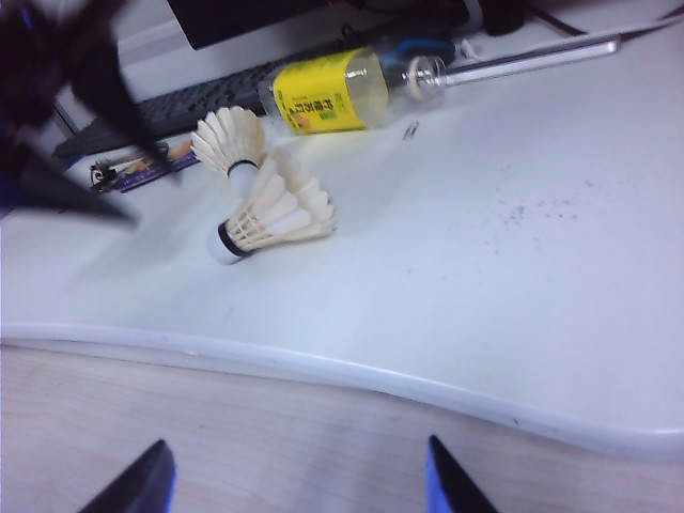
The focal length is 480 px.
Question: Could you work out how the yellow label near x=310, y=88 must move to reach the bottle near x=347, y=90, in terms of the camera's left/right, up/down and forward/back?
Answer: 32 millimeters right, 8 millimeters down and 18 millimeters back.

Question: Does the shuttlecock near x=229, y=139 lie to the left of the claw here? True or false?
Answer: True.

